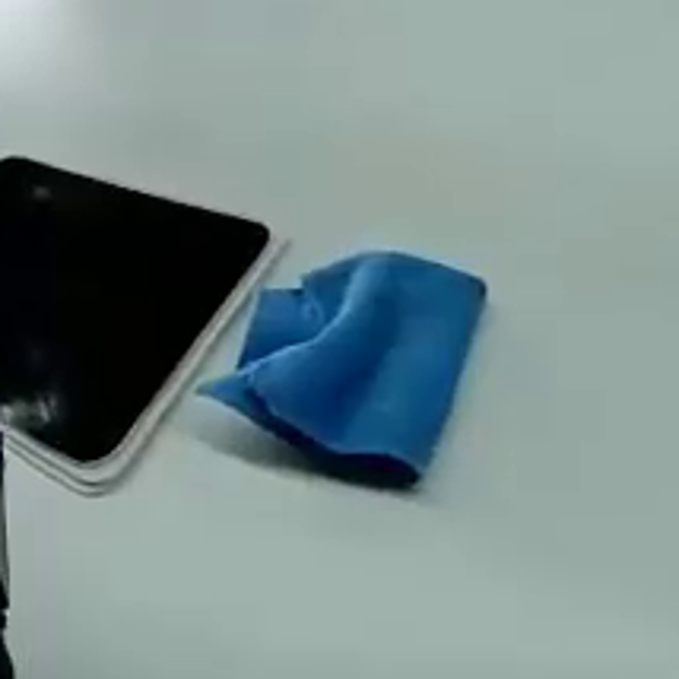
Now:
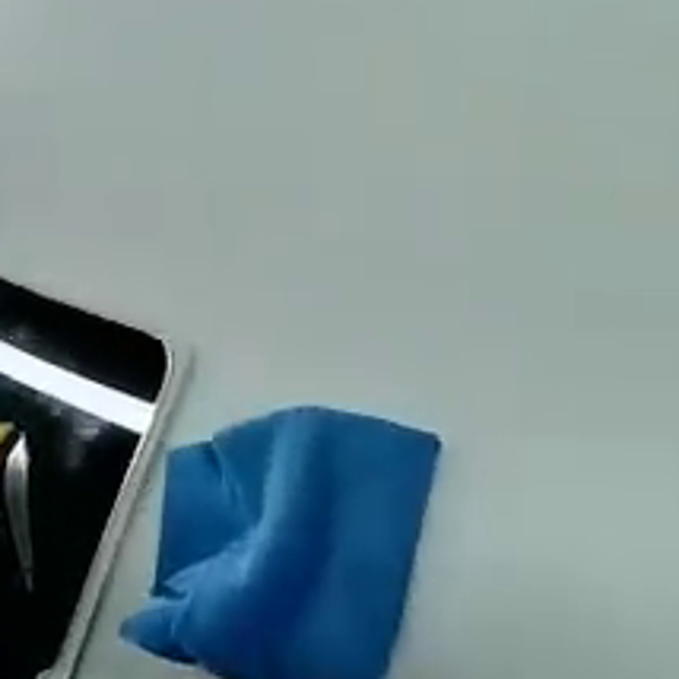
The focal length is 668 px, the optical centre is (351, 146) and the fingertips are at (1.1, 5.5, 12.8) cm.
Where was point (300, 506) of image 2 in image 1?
[370, 315]
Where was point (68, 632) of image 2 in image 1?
[136, 423]
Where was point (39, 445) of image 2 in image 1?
[139, 294]
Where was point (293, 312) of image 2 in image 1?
[371, 219]
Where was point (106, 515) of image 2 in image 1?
[194, 338]
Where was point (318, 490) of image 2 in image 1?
[387, 301]
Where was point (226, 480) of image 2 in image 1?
[308, 303]
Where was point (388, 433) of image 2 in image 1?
[446, 275]
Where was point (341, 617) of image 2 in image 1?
[397, 402]
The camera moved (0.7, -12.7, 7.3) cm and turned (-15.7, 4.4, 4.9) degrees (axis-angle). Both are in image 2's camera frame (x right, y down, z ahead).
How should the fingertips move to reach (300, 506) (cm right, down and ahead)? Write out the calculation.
Same point in image 1: (370, 315)
Lens distortion: too large to triangulate
Depth ≈ 19.6 cm
Right of the camera ≈ -1.7 cm
Down from the camera ≈ 11.8 cm
Offset = (right, down, depth) − fingertips = (-1.7, 11.8, 19.6) − (1.1, 5.5, 12.8) = (-2.8, 6.3, 6.8) cm
Between the fingers? no
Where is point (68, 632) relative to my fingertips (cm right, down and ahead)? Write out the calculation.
Same point in image 1: (136, 423)
Lens distortion: too large to triangulate
Depth ≈ 18.4 cm
Right of the camera ≈ -10.7 cm
Down from the camera ≈ 18.3 cm
Offset = (right, down, depth) − fingertips = (-10.7, 18.3, 18.4) − (1.1, 5.5, 12.8) = (-11.8, 12.8, 5.6) cm
Between the fingers? no
